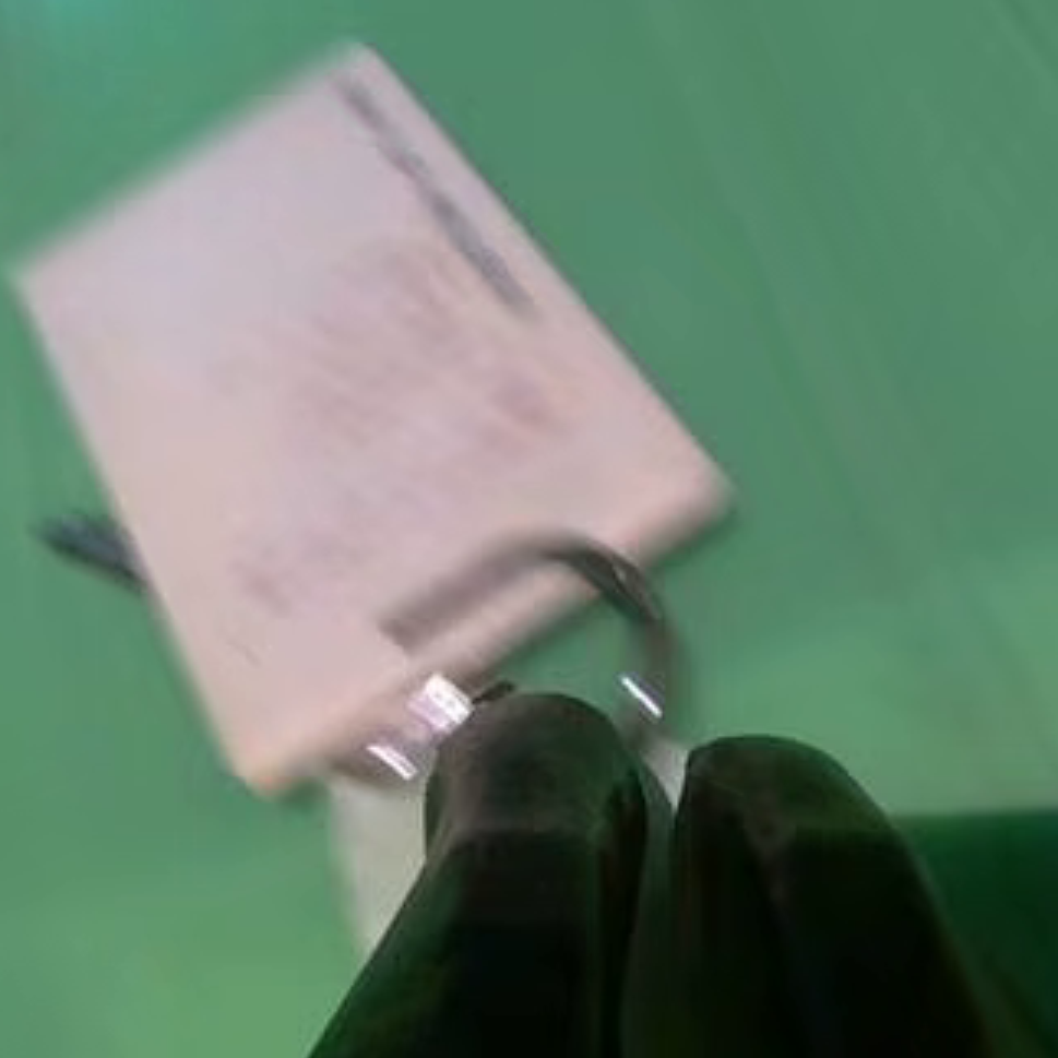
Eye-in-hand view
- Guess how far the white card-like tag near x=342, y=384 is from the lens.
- Estimated at 13.5 cm.
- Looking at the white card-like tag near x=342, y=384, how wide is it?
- My estimate is 5.0 cm.
